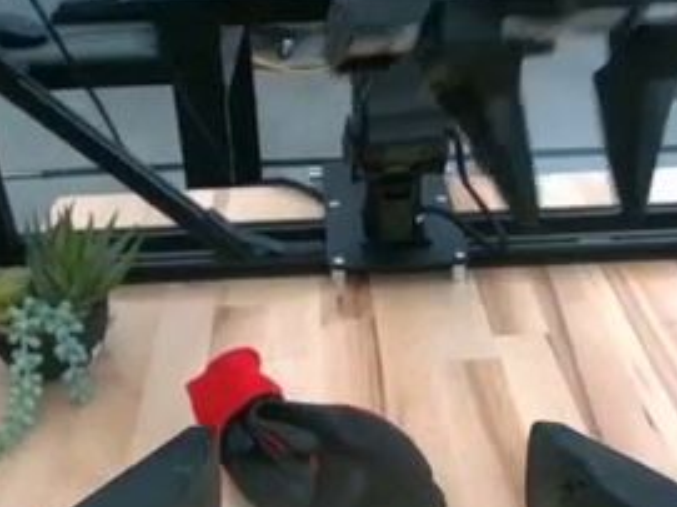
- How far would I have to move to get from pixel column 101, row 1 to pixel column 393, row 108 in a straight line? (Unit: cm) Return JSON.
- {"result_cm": 75.1}
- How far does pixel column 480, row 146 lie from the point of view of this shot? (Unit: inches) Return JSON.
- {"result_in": 13.3}
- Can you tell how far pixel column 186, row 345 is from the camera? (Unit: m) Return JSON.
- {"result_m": 0.661}
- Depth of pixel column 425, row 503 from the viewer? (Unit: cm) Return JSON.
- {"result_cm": 47.8}
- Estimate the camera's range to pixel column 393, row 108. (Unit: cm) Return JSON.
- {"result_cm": 67.0}
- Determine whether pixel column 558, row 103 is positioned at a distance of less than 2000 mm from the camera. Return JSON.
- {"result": false}
